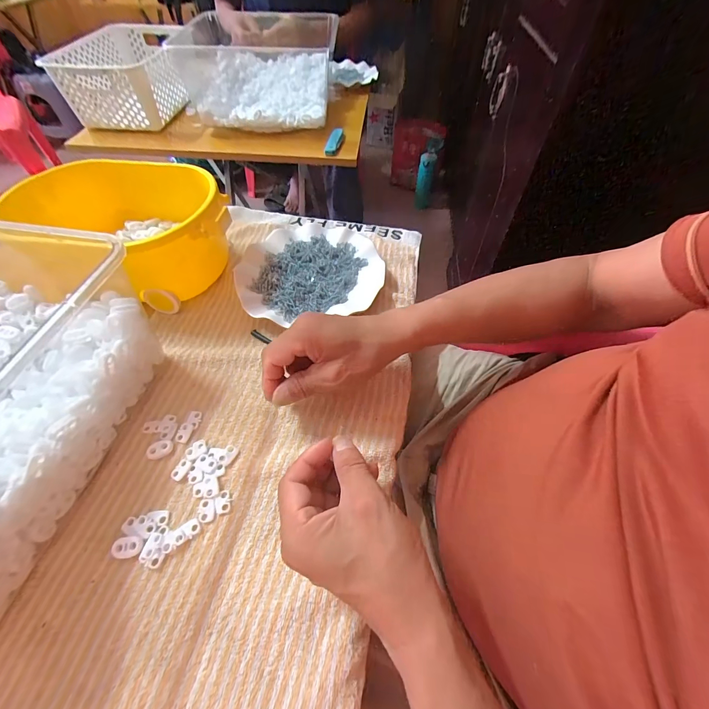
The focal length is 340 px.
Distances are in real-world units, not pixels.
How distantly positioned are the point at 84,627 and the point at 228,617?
10.4 cm

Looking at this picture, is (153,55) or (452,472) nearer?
(452,472)

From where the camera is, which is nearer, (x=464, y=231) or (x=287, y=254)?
(x=287, y=254)

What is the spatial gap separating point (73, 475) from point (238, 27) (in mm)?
1162

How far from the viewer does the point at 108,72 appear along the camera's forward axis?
0.610 metres

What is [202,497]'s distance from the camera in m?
0.288

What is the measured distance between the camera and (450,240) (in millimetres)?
1304

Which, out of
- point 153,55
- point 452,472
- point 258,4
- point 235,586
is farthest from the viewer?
point 258,4

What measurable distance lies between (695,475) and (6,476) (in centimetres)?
42.1

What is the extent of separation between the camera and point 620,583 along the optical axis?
179 millimetres

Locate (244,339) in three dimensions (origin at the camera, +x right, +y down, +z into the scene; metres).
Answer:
(-0.128, -0.018, 0.391)

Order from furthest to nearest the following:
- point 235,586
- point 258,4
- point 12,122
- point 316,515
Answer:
point 12,122 → point 258,4 → point 235,586 → point 316,515

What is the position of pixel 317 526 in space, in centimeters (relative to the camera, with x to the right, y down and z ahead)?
(-2.3, 10.7, 20.9)

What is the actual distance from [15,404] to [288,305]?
0.837 ft

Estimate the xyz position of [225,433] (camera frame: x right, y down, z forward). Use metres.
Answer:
(-0.125, 0.076, 0.326)

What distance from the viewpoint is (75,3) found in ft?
5.035

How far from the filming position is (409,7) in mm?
1408

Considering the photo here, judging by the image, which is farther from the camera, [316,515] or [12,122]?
[12,122]

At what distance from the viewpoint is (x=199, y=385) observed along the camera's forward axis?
0.356 meters

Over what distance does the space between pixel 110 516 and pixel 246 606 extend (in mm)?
142

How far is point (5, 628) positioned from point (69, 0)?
2461 millimetres

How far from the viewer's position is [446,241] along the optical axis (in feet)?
4.297

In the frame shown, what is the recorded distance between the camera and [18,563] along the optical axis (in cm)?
24.2
